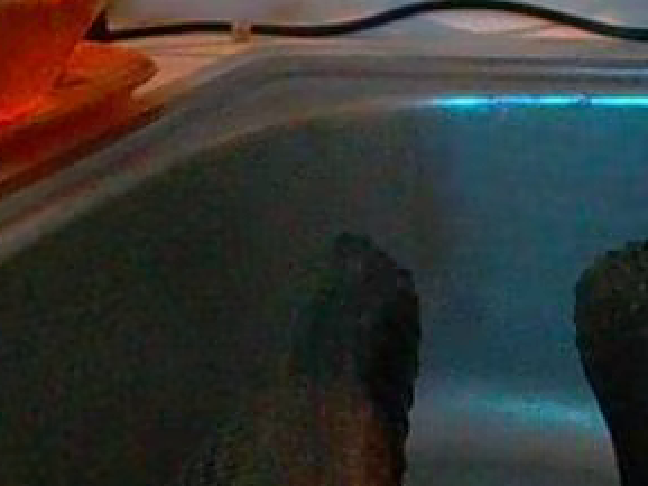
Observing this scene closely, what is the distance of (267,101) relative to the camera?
16.28 inches

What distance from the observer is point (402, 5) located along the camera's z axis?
48.8cm

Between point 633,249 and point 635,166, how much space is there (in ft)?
0.972

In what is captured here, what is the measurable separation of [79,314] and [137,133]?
3.52 inches

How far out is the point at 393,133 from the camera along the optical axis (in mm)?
406

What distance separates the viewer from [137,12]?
56.5 centimetres

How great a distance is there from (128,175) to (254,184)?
0.062m

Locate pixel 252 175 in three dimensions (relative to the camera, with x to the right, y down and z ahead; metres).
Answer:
(-0.030, -0.029, 0.388)

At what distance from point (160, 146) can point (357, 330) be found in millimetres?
296

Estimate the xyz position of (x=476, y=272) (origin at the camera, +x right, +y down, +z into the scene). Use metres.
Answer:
(0.072, 0.014, 0.417)

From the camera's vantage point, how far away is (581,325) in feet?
0.323

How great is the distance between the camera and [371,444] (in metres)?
0.067

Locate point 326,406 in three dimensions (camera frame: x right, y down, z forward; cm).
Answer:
(0.0, 1.3, 6.9)

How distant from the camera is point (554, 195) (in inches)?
15.48

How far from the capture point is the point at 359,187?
0.409 metres

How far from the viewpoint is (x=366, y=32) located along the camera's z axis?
1.627 ft
